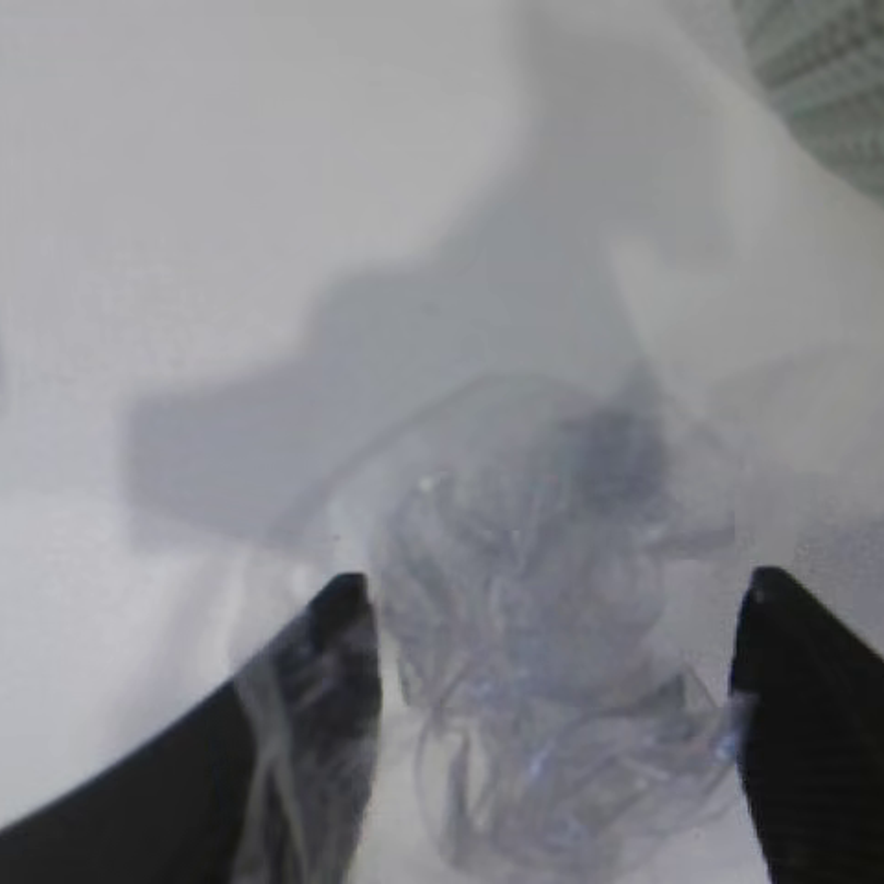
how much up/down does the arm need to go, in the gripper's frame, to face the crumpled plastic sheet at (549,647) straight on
0.9 centimetres down
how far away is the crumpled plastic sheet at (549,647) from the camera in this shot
12.6 centimetres
